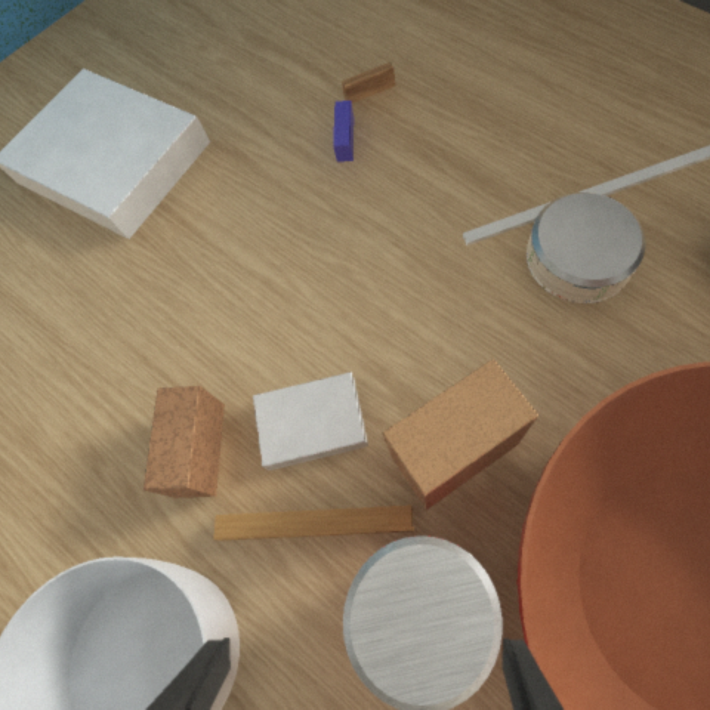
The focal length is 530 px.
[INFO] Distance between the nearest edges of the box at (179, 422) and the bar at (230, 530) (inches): 0.6
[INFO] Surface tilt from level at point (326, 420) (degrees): 0
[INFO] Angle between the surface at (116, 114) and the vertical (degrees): 90
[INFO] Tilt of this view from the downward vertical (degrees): 23
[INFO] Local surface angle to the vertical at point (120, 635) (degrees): 90
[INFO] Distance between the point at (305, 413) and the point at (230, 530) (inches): 3.6
